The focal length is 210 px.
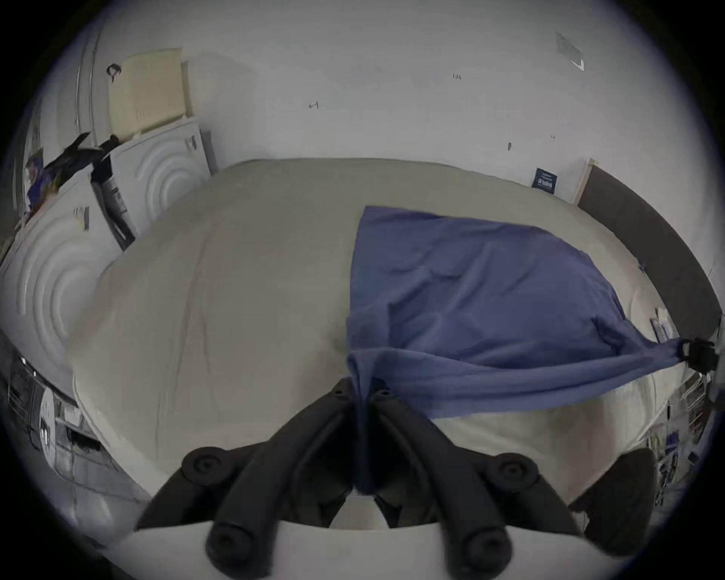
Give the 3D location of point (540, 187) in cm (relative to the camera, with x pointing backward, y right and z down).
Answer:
(-85.5, 101.7, -59.3)

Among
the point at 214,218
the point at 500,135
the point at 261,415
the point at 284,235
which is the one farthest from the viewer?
the point at 500,135

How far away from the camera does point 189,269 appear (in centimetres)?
31.6

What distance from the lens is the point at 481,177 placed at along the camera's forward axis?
78.3 cm

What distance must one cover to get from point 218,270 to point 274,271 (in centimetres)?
11.2

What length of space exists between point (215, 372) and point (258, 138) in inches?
45.02

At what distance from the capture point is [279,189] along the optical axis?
1.803ft

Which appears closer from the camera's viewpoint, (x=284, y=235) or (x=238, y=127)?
(x=284, y=235)

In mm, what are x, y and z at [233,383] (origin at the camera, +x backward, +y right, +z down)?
(-196, -144, 102)

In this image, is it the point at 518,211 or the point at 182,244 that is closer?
the point at 182,244

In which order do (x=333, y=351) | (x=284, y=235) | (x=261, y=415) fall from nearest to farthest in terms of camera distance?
(x=261, y=415) < (x=333, y=351) < (x=284, y=235)

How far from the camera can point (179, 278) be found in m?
0.301

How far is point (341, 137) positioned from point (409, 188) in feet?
1.831

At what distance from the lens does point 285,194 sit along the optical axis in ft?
1.701

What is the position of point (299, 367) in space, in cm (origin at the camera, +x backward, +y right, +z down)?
(-21.4, -6.8, 8.3)

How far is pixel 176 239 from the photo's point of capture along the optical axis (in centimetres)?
38.9

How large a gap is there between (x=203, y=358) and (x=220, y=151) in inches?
49.03

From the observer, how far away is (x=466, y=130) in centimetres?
74.5

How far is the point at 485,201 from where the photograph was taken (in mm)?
554

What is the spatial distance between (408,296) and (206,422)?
0.861ft

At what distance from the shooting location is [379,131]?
31.74 inches

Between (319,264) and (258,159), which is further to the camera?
(258,159)

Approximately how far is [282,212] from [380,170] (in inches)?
17.35
